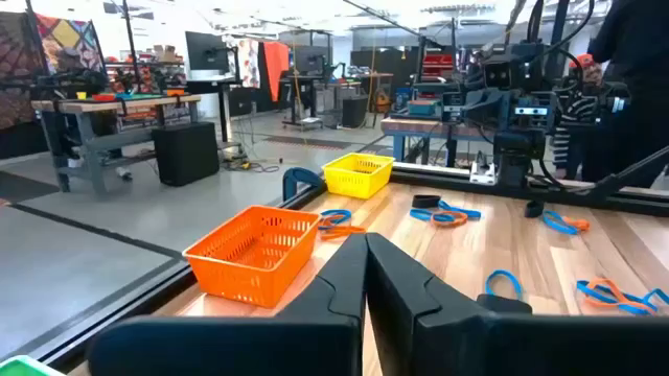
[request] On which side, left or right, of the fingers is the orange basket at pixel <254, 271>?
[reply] left
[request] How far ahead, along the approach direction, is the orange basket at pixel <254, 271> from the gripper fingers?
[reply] ~8.0 in
